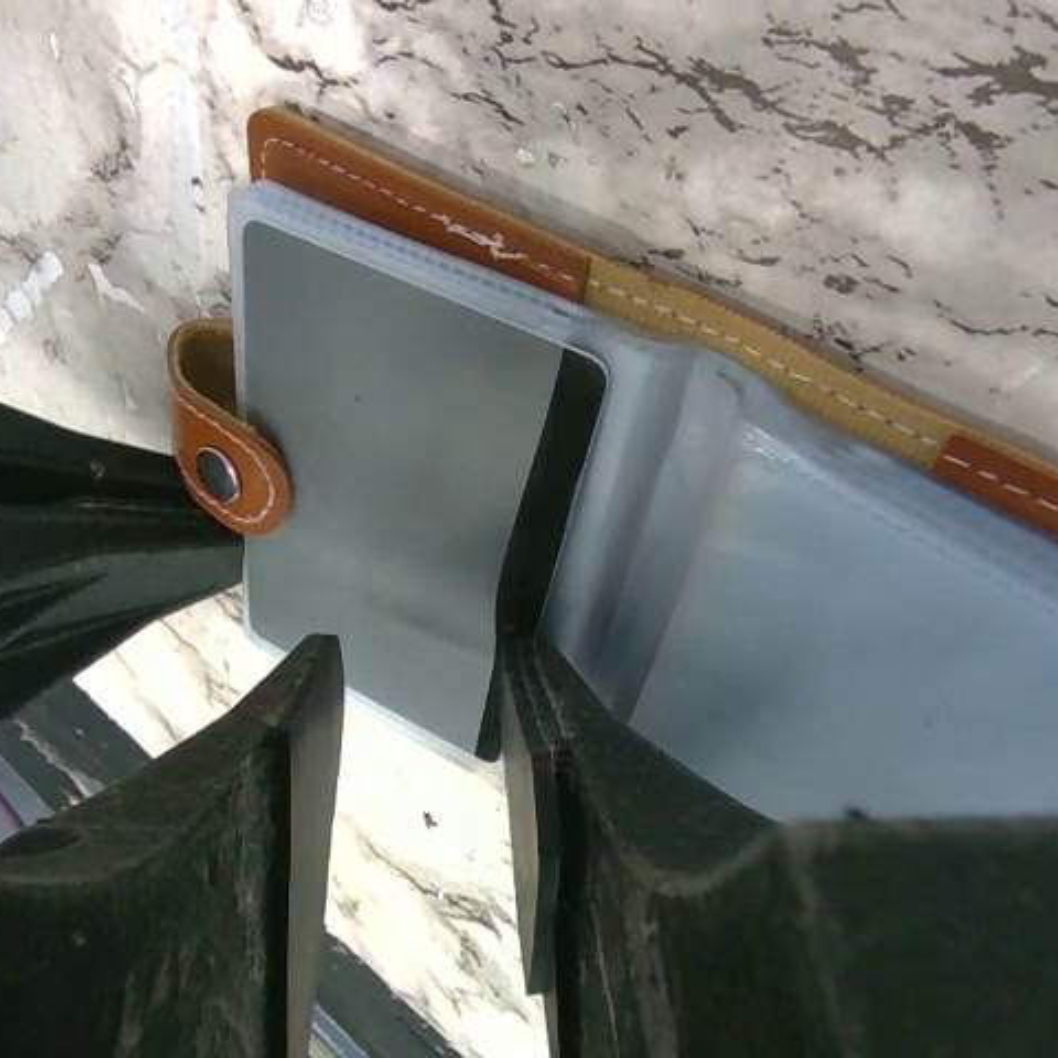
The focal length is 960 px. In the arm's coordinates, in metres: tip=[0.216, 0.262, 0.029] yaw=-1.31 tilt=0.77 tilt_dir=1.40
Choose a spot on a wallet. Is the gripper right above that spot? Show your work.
Wallet: pixel (510, 439)
Spot straight below the gripper: (439, 642)
Gap right in the picture: about 0.012 m
Gap up in the picture: about 0.039 m
Picture right, in the arm's axes = (cos(yaw), sin(yaw)) = (cos(-1.31), sin(-1.31)) = (0.258, -0.966)
Picture up, in the arm's axes = (-sin(yaw), cos(yaw)) = (0.966, 0.258)
Move = gap right * picture right + gap up * picture up = 0.012 * (0.258, -0.966) + 0.039 * (0.966, 0.258) = (0.041, -0.002) m
Target = tip + move = (0.216, 0.262) + (0.041, -0.002) = (0.257, 0.260) m
Length of the move = sqrt(0.041^2 + (-0.002)^2) = 0.041 m
Lined up (within 0.02 m)? 0.041 >= 0.02, so no
